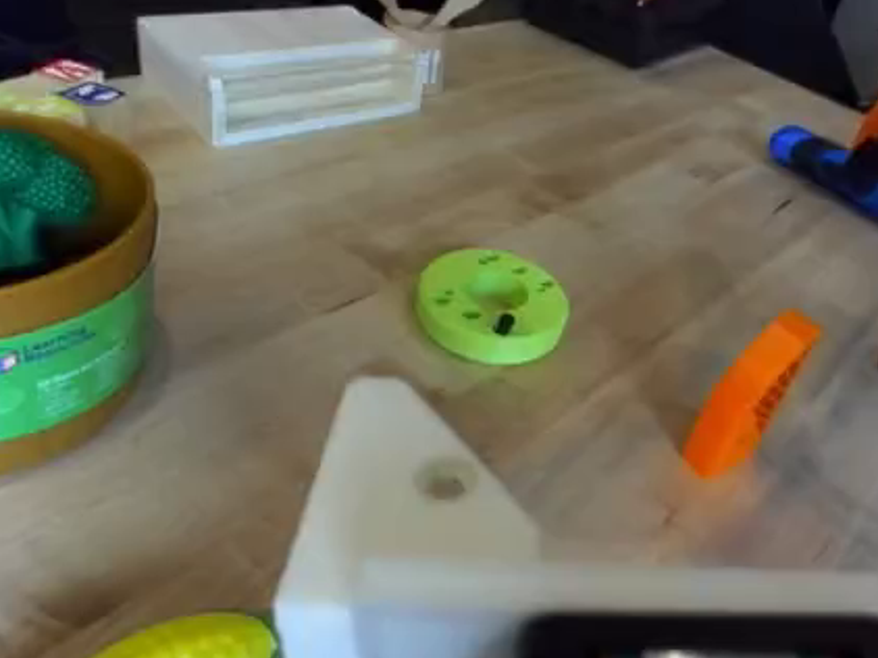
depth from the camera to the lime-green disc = 46.3 cm
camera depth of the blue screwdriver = 40.5 cm
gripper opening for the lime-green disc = 9.1 cm
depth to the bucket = 26.5 cm
